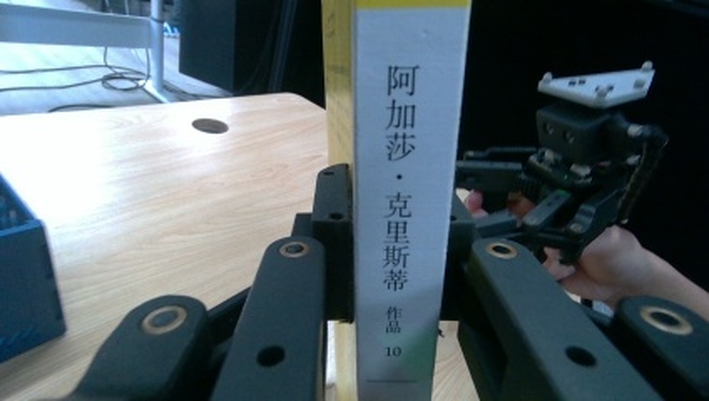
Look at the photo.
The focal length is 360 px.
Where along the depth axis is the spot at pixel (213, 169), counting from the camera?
about 427 mm
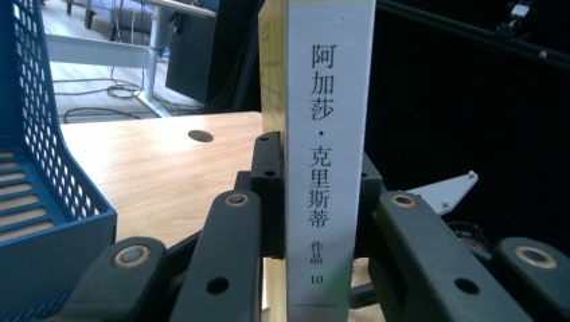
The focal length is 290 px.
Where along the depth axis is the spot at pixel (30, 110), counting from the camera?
about 318 mm
